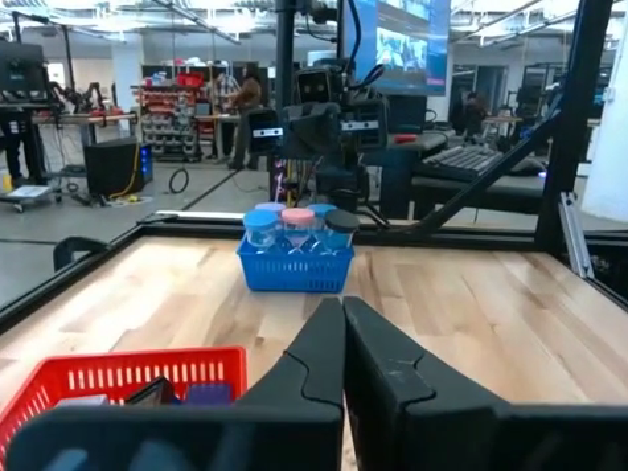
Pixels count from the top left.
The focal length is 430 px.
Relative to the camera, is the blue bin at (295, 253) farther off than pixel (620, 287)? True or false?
False.
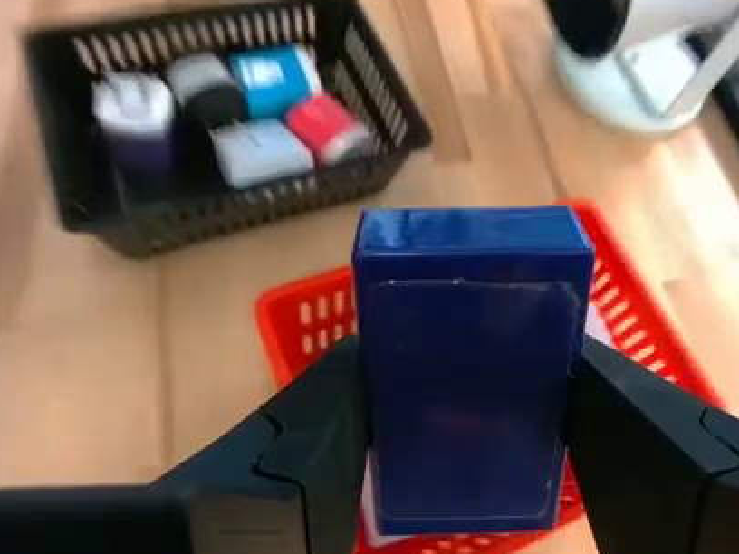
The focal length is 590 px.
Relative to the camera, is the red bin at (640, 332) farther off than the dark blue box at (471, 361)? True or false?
True.
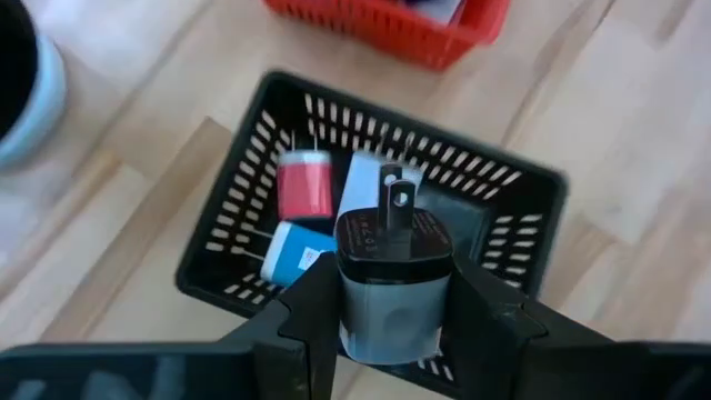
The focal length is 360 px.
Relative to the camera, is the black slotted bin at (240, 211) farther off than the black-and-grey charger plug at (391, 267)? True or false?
True.
